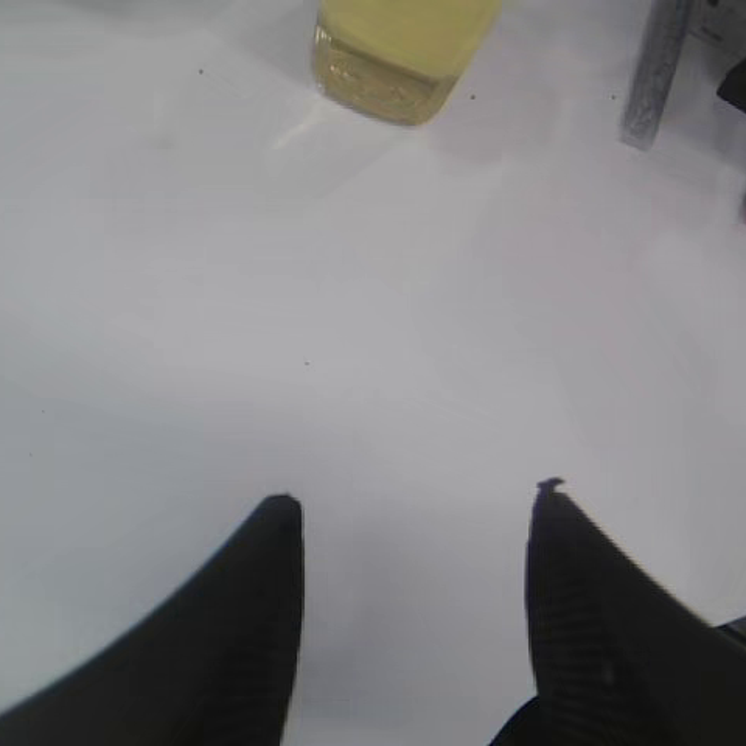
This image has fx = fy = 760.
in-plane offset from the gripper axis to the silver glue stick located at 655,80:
Right: 109mm / up: 61mm.
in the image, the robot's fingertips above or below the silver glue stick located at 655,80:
Below.
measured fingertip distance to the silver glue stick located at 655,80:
292mm.
